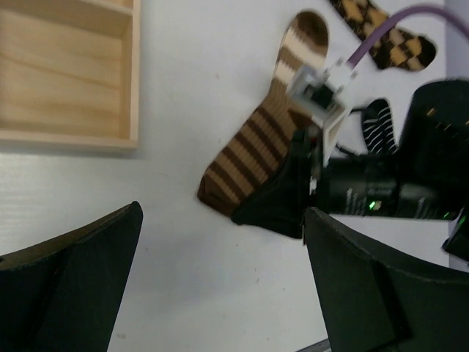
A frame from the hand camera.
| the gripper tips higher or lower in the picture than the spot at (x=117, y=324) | Higher |
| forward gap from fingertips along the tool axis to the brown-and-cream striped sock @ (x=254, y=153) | 17 centimetres |
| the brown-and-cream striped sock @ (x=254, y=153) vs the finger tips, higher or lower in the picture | Higher |
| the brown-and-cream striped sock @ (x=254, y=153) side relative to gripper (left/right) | Right |
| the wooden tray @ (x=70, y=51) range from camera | 25 centimetres |
